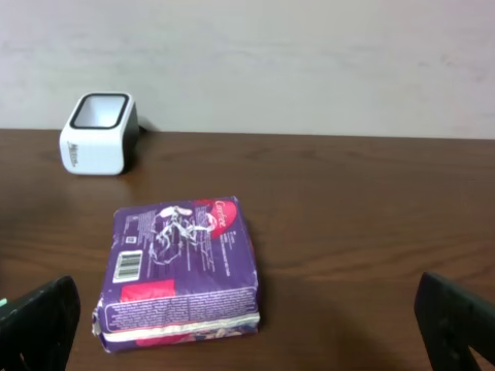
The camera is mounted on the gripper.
How much farther forward along the gripper's pointing direction is the purple pack than the fingertips? Report lengths in metres.
0.119 meters
What left-right shift would put the TCP in line with the purple pack? Report lengths in metres.
left 0.043 meters
